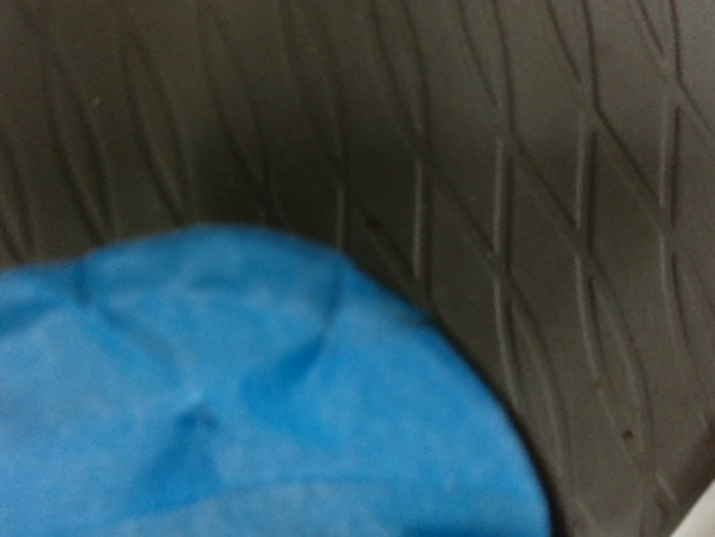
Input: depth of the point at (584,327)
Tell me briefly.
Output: 8.2 centimetres from the camera.
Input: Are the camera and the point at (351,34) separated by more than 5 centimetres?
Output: yes
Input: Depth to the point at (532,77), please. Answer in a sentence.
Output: I'd say 8.1 centimetres.
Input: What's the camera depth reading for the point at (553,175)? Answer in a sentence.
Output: Its depth is about 8.1 centimetres.
